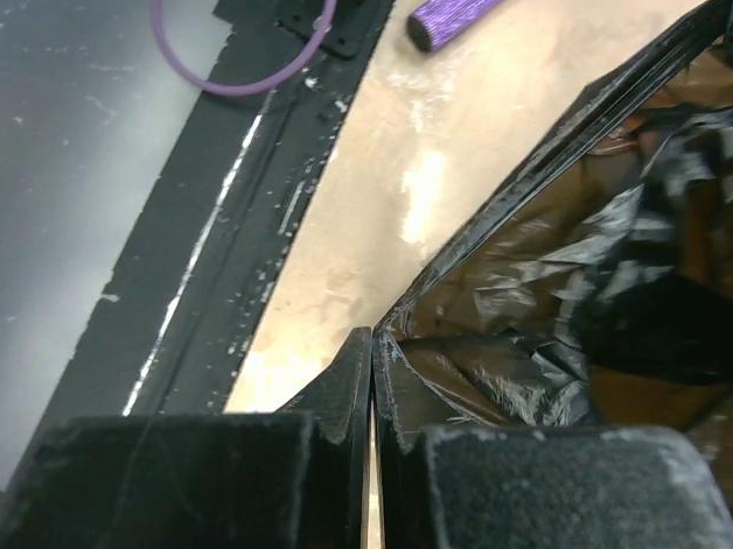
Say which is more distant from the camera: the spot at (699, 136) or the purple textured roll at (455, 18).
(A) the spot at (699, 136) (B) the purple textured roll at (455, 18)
B
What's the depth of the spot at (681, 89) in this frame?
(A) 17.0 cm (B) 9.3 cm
A
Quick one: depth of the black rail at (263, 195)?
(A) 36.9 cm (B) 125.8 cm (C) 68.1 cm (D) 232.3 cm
A
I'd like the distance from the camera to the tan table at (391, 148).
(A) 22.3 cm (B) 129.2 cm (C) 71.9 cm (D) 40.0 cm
D
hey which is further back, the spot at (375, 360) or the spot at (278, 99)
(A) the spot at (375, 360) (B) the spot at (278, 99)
B
